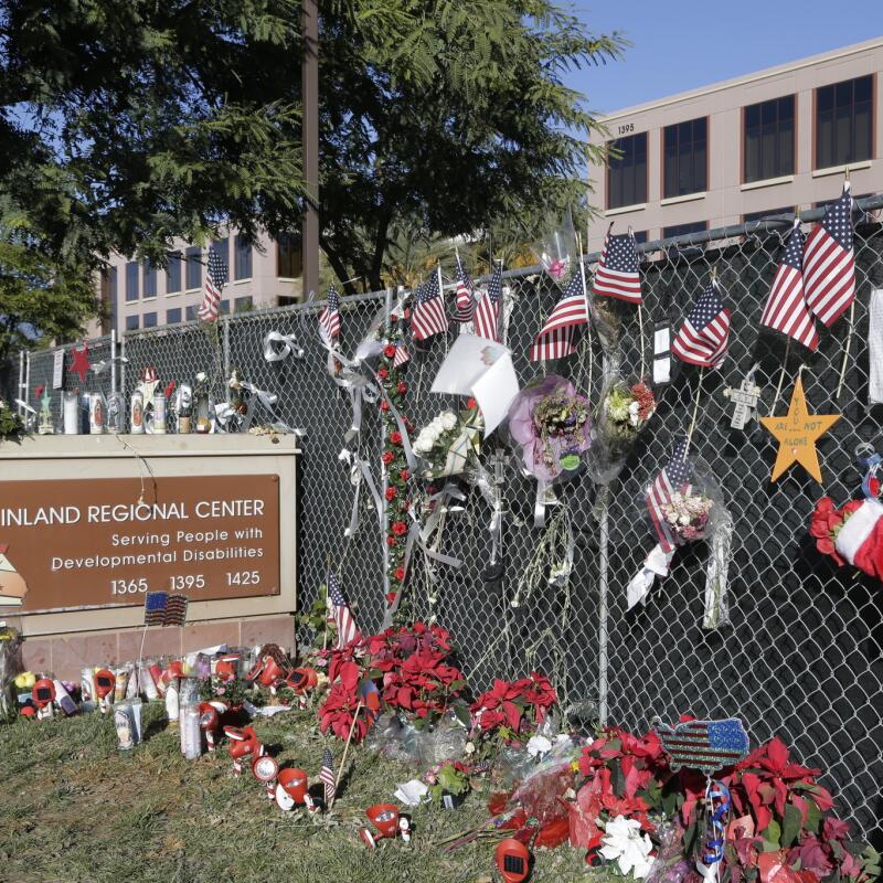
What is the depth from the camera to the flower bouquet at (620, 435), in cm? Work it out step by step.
Edges: (645, 383), (592, 477)
Physical span parallel to the image plane ~ 40.3 cm
Span in pixels = sqrt((645 - 592)**2 + (477 - 383)**2) = 108 px
Focal length ~ 1010 px
Depth = focal length * physical span / span in pixels = 1010 * 40.3 / 108 = 376.9 cm
